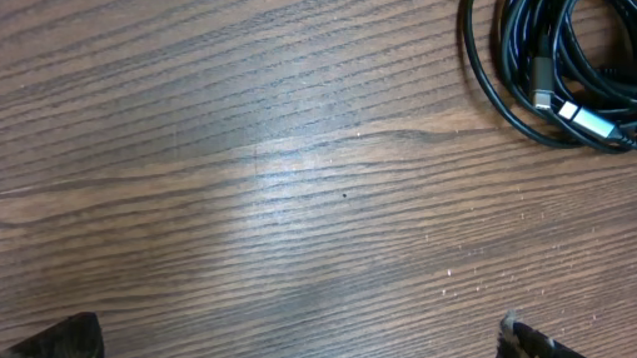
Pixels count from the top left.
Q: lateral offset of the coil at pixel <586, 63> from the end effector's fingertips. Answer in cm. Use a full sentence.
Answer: Measured left/right from the fingertips, the coil at pixel <586, 63> sits 14.3 cm right.
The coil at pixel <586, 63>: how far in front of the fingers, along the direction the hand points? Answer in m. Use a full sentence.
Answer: Along the tool axis, the coil at pixel <586, 63> sits beyond the tool tip by 0.143 m.
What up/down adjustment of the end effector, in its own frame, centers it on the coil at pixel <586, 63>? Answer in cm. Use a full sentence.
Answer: The gripper's vertical error to the coil at pixel <586, 63>, expressed in its own frame, is 4.2 cm up.
